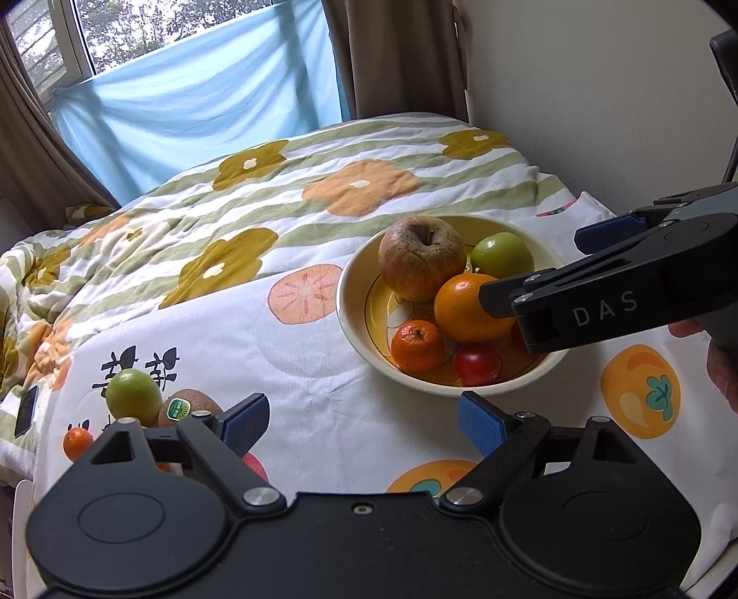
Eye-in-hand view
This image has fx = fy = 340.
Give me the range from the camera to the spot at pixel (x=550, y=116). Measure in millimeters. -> Maybe 804 millimeters.
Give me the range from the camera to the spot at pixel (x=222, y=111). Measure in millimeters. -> Maybe 1208 millimeters.
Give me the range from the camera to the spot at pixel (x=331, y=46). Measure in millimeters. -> Maybe 1085 millimeters.
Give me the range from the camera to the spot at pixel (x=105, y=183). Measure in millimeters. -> Maybe 1221 millimeters.
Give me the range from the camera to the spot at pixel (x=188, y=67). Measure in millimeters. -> Maybe 1015 millimeters.
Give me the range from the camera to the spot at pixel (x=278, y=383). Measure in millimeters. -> Maybe 271 millimeters.
